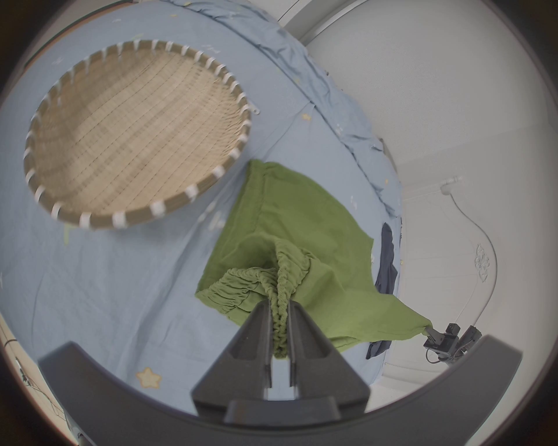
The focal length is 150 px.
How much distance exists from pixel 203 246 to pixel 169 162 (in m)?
0.118

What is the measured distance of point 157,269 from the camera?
140mm

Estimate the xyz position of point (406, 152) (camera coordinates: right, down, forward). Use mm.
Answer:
(1358, -751, 1207)

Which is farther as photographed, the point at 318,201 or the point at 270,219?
the point at 318,201

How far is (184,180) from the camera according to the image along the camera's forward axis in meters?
0.157

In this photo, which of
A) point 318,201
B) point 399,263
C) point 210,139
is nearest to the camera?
point 210,139

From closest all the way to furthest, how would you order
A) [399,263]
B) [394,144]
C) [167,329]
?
1. [167,329]
2. [399,263]
3. [394,144]

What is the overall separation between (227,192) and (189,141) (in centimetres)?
9.2

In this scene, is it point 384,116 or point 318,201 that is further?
point 384,116

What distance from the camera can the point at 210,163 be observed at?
17.1 centimetres

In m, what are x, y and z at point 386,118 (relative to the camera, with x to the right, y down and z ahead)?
(1.011, -0.987, 1.046)

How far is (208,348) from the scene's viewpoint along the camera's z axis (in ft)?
0.509

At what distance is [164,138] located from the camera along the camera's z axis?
0.516ft

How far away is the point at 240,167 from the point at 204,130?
0.078m

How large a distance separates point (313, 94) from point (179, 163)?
0.513 metres

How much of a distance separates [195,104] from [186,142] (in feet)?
0.249

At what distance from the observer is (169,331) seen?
0.436ft

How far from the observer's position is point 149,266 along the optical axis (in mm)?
135

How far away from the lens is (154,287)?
0.134m

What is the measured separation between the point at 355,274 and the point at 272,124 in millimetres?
424

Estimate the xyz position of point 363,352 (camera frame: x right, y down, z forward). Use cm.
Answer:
(32.0, 48.7, 40.9)

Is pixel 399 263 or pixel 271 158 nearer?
pixel 271 158

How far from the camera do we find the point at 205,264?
0.177 metres
